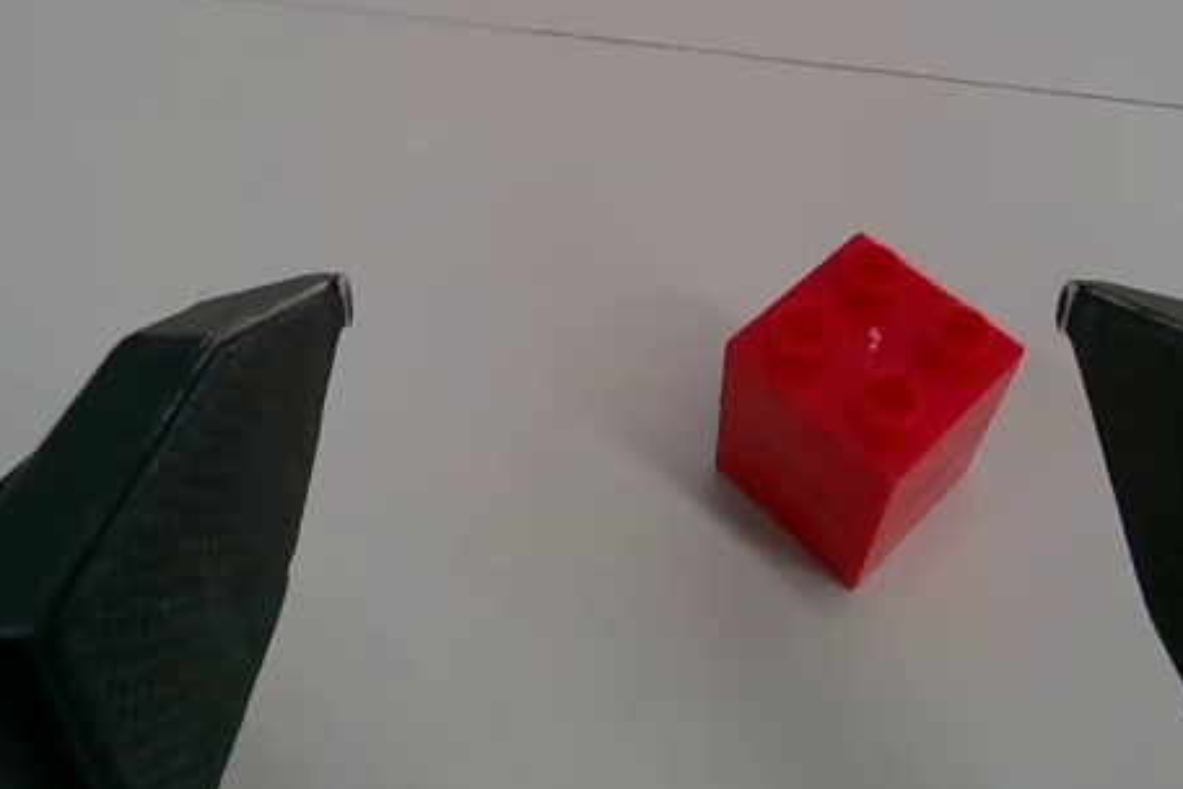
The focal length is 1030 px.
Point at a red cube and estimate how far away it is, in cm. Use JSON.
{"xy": [867, 398], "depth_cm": 13.3}
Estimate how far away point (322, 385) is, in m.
0.095
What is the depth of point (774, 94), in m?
0.229
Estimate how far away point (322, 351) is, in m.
0.095
